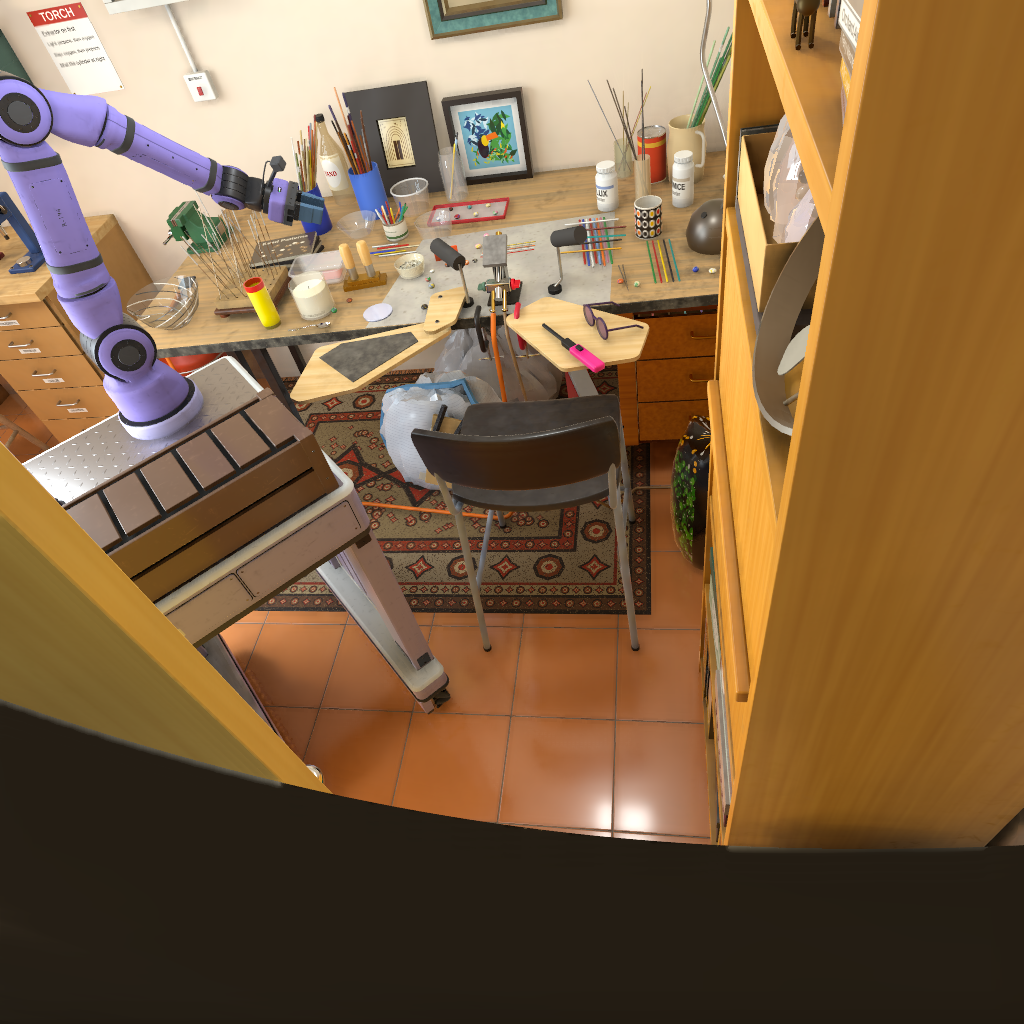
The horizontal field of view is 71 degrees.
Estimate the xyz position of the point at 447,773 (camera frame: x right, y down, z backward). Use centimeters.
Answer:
(-18.1, 73.4, -201.3)

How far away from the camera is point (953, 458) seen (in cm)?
52.9

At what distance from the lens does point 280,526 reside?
4.636 feet

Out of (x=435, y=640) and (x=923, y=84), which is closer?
(x=923, y=84)

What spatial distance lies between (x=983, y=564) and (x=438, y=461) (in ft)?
3.84

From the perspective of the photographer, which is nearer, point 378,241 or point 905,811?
point 905,811

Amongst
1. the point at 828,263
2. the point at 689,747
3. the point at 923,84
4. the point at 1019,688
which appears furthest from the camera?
the point at 689,747

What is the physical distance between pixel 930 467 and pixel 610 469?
109.6 centimetres

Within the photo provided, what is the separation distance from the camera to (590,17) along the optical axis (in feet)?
7.22

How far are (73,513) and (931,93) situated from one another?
1409 millimetres

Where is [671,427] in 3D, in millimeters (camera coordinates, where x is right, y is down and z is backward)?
(536, -284, -2410)

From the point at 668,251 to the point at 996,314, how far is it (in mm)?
1759

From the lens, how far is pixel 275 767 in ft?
2.31

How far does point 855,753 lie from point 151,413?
5.075 ft

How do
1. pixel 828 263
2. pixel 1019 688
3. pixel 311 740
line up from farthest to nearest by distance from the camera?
pixel 311 740 > pixel 1019 688 > pixel 828 263

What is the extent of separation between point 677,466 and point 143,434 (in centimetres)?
144.0

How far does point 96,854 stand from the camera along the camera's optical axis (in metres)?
0.03

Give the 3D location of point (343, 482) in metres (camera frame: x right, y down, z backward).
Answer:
(-0.345, -0.060, -1.467)

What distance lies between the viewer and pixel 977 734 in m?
0.84

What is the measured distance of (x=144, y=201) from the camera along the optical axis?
2.85 m

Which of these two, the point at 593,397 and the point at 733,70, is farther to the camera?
the point at 593,397

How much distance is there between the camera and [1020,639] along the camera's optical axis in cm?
68.7

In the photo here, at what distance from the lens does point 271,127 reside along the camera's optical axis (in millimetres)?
2567
